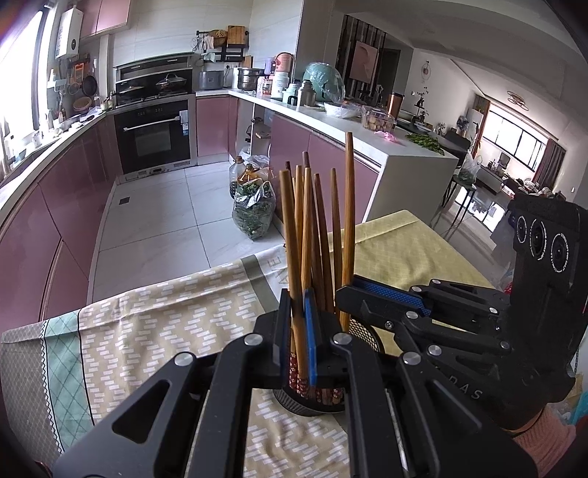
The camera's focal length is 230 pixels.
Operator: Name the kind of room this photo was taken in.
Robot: A home kitchen
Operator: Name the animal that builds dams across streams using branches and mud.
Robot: The beaver
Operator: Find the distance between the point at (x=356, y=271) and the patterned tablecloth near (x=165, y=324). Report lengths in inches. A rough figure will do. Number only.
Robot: 11
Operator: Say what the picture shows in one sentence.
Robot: A black gripper is positioned around wooden sticks in a dark mesh holder on a cloth-covered table, with a kitchen in the background.
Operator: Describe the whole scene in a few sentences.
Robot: A black gripper reaches over a table with a patterned cloth, its jaws around a bunch of thin wooden sticks standing in a dark mesh holder. Behind the table is a kitchen with purple cabinets, a black built-in oven and a pale tiled floor. A counter on the right holds jars and containers, with a brighter room beyond it.
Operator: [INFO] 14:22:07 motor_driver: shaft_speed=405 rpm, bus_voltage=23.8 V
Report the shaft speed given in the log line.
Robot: 405 rpm
